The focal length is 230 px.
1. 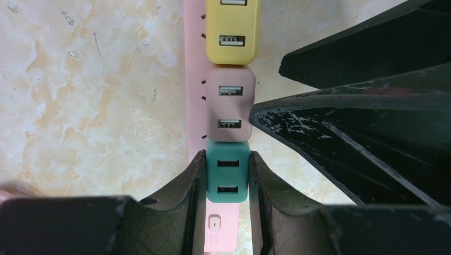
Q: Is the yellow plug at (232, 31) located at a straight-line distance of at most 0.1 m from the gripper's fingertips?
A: yes
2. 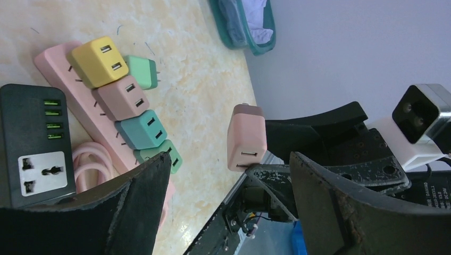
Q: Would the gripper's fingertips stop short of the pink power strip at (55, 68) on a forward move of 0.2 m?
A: no
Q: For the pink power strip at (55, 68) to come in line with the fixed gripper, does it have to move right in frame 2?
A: yes
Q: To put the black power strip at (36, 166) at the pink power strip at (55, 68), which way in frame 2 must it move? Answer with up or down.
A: up
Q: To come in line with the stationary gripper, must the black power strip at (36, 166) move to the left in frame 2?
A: no
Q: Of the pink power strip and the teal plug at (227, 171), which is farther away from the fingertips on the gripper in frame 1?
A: the pink power strip
